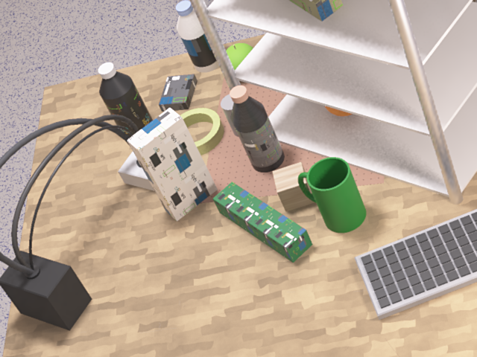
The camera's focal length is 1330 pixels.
the box near (172, 163) depth estimate - 2.3 meters
camera depth of point (325, 273) - 2.2 meters
range to the bottle near (122, 97) - 2.5 meters
point (238, 32) vs point (287, 120) farther - point (238, 32)
range offset point (185, 97) behind the mug near (335, 194) - 0.4 meters
Euclidean point (185, 97)–the box near (172, 163) - 0.3 meters
